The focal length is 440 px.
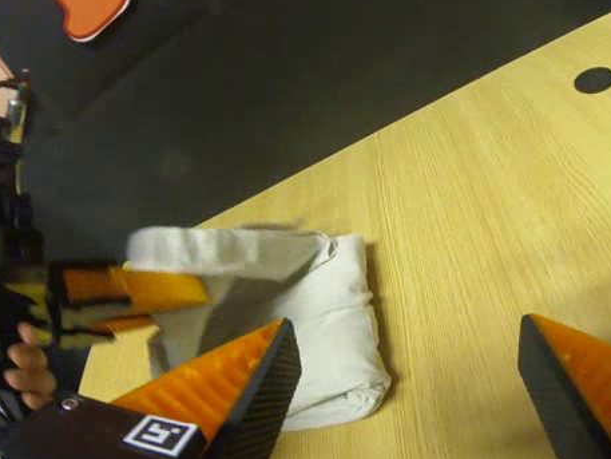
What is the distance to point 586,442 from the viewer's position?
2.92 inches

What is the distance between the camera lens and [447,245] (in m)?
0.418

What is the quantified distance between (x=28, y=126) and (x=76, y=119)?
0.375 feet

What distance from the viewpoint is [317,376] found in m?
0.357

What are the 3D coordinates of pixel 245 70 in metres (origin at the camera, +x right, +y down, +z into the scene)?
(-0.088, -0.236, 0.537)

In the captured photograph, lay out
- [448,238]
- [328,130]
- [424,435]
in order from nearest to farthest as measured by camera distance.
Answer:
[424,435] < [448,238] < [328,130]

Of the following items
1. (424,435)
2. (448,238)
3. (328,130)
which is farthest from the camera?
(328,130)

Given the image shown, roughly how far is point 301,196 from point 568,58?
45.4 cm

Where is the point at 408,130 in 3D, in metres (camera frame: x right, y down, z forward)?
(0.147, -0.160, 0.585)

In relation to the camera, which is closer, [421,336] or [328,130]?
[421,336]

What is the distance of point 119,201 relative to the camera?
2.523ft

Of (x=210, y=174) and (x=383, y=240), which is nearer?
(x=383, y=240)

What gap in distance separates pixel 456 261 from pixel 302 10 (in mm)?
378

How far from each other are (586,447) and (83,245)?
100.6 cm

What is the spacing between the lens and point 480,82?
538mm

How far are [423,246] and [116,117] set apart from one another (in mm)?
494

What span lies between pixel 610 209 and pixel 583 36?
336 millimetres

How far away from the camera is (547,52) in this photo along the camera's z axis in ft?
1.559

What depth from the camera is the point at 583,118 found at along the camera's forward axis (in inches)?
14.96

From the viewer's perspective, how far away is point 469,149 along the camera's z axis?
1.569 ft

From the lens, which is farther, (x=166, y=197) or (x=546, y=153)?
(x=166, y=197)

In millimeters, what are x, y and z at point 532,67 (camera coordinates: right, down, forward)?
(306, -243, 481)

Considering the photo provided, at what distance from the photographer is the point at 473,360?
0.323 metres
